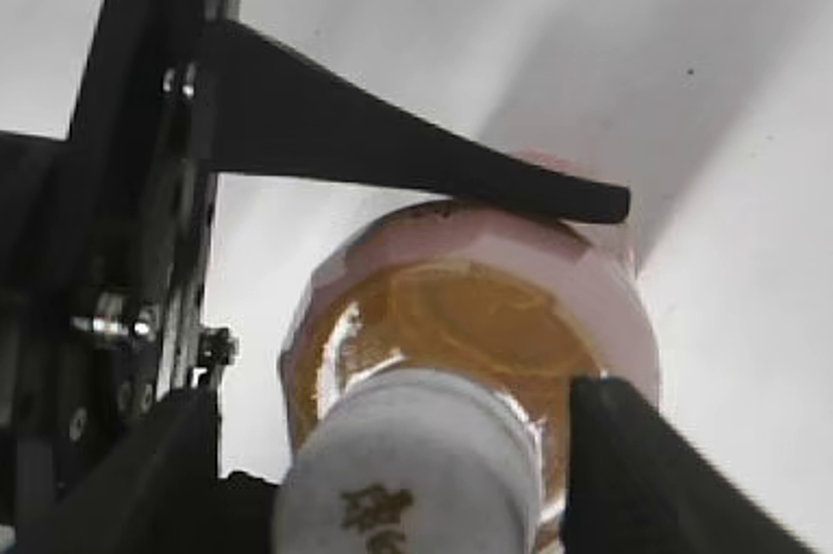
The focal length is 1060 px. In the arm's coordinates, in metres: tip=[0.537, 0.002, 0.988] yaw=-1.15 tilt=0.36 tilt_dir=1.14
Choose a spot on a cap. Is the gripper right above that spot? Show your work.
Cap: at (405, 544)
Spot straight below the gripper: (394, 464)
Error right in the image: about 0.002 m
Error up in the image: about -0.008 m
Image right, in the arm's axes = (cos(yaw), sin(yaw)) = (cos(-1.15), sin(-1.15)) = (0.408, -0.913)
Image up, in the arm's axes = (-sin(yaw), cos(yaw)) = (0.913, 0.408)
Move = error right * image right + error up * image up = 0.002 * (0.408, -0.913) + (-0.008) * (0.913, 0.408) = (-0.006, -0.005) m
New position = tip + move = (0.537, 0.002) + (-0.006, -0.005) = (0.531, -0.003) m
Length of the move = sqrt((-0.006)^2 + (-0.005)^2) = 0.008 m
Lined up (within 0.02 m)? 0.008 < 0.02, so yes
